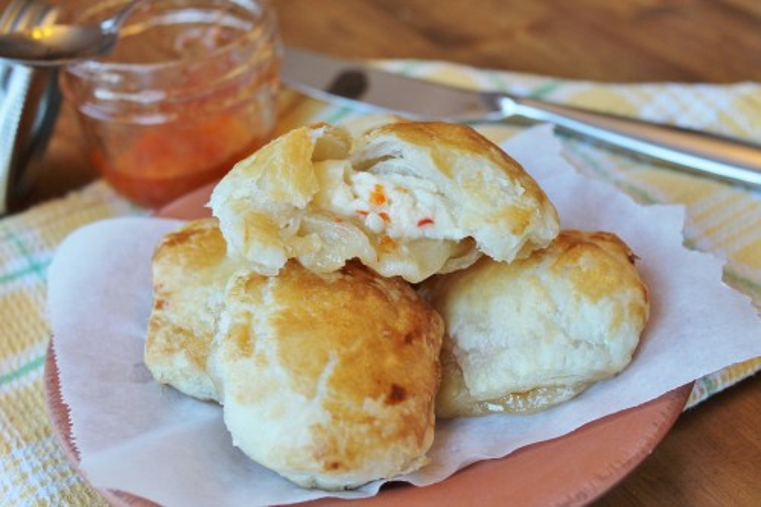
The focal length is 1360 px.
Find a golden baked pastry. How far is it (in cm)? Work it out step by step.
Pixel: (381, 201)
Endpoints: (210, 201), (551, 204)
Size in the image = sqrt((551 - 210)^2 + (204 - 201)^2) = 341 px
Physical size: about 8.2 cm
Distance from the camera = focal length * physical size / size in the image = 1360 * 8.2 / 341 = 32.7 cm
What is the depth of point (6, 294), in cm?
42.3
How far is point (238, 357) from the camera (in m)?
0.313
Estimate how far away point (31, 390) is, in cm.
38.5
